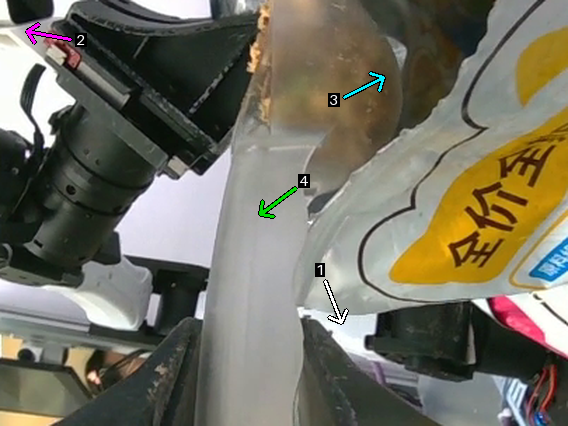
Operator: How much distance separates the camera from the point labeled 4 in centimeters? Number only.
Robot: 14.6
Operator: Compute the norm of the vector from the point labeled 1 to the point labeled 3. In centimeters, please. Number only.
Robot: 36.4
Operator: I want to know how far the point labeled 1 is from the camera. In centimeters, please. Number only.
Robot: 51.5
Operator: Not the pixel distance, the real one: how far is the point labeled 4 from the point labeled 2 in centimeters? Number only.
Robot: 22.4
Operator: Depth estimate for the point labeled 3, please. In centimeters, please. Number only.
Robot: 17.7
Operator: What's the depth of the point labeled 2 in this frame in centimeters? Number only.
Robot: 30.7
